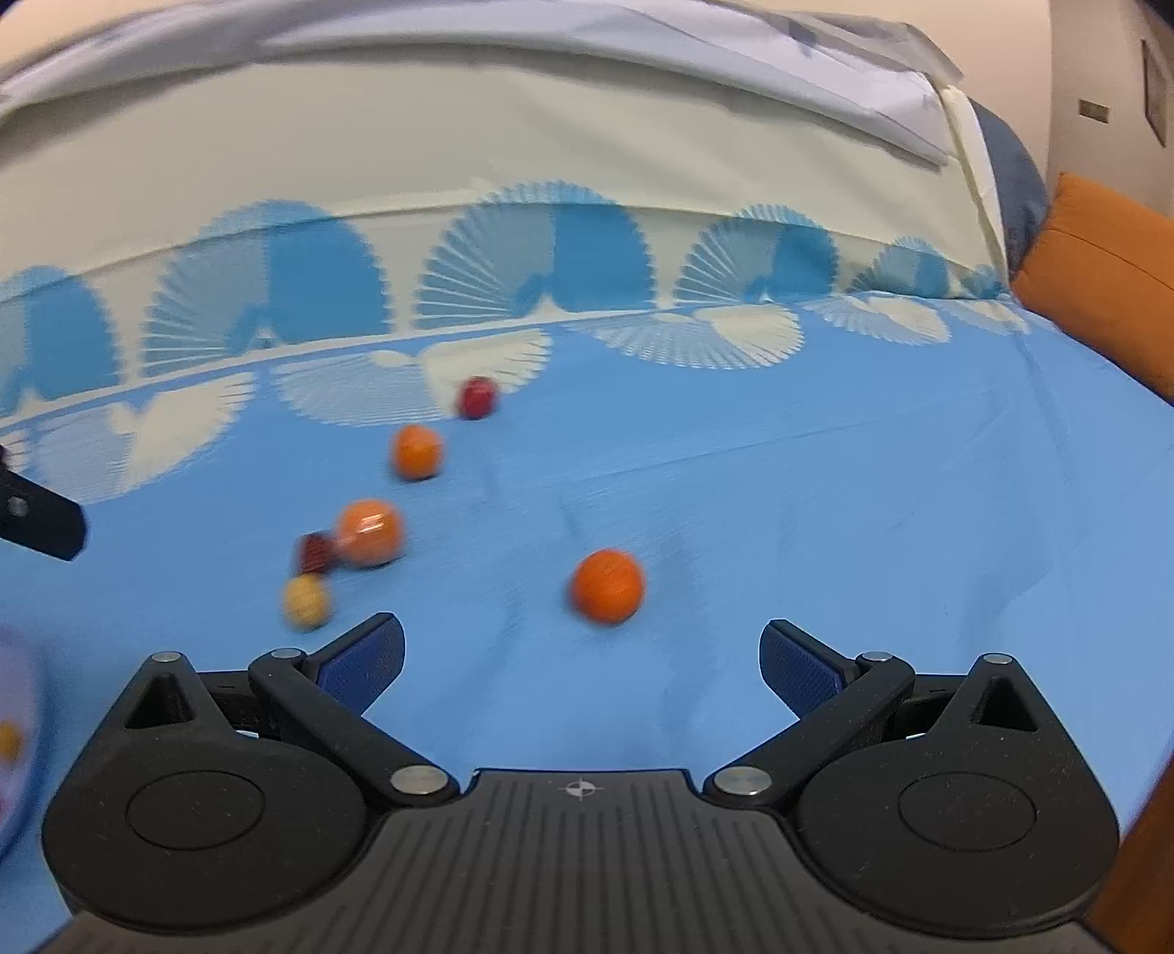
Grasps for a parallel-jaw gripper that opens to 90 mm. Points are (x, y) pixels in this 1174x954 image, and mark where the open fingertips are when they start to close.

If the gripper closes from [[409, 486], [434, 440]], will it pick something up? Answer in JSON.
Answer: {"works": true}

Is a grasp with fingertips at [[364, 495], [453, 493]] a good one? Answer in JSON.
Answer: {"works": false, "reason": "misses"}

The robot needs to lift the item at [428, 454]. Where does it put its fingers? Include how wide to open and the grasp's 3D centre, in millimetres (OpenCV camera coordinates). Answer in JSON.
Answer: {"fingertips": [[370, 459], [473, 456]], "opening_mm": 74, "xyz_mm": [-111, -23, 361]}

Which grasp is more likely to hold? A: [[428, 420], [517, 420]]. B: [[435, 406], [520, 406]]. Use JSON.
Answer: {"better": "B", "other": "misses"}

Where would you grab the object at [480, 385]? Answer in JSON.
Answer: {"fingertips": [[430, 415], [525, 395]]}

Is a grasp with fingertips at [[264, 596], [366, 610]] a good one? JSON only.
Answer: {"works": true}

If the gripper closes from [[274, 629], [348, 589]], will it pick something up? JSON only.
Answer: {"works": true}

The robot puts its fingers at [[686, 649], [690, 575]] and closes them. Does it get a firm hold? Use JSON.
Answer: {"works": false, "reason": "misses"}

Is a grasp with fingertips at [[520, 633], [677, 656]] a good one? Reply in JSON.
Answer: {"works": false, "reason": "misses"}

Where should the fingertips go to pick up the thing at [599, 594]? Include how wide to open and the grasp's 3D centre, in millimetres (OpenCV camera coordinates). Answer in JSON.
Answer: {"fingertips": [[552, 594], [663, 600]], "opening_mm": 55, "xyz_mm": [12, 52, 269]}

